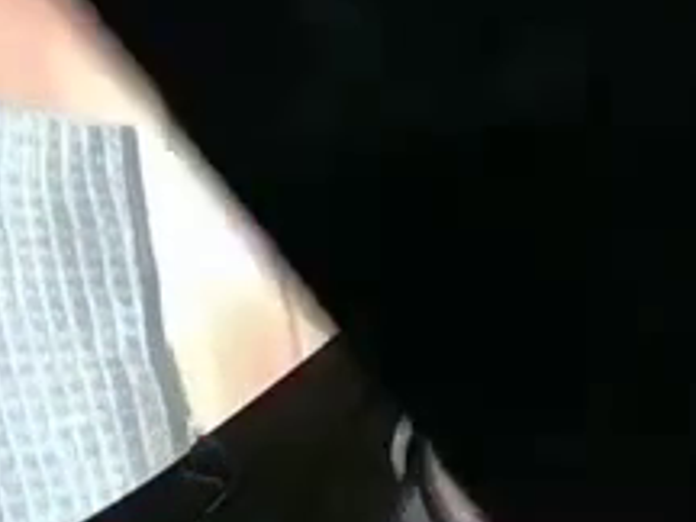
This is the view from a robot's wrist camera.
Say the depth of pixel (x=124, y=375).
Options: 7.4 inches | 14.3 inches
14.3 inches
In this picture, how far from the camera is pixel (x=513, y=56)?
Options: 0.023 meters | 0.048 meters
0.048 meters
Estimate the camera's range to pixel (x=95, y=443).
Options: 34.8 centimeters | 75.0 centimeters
34.8 centimeters
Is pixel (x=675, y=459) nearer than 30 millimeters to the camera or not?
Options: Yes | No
No
